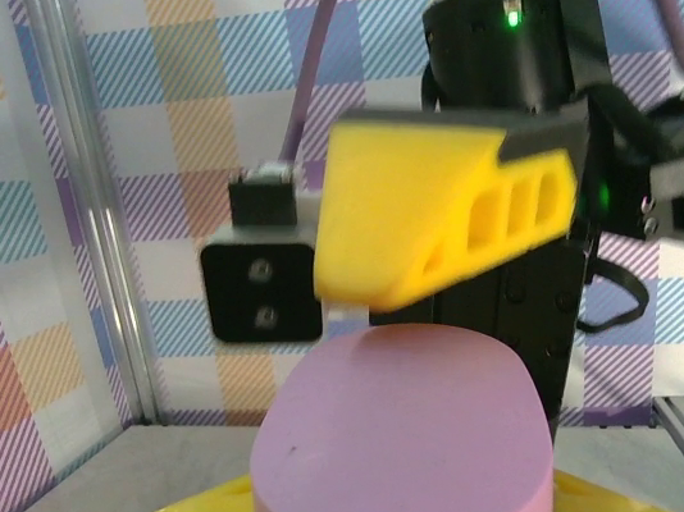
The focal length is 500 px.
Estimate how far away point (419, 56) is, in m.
0.593
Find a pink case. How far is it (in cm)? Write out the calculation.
Pixel: (402, 456)
Edges: (251, 469), (552, 469)
Span in pixels = 552 − 251 = 301 px
True span ≈ 3.8 cm
Depth = focal length × true span / span in pixels = 500 × 3.8 / 301 = 6.3 cm
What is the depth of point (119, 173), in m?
0.682
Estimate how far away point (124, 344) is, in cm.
72.6
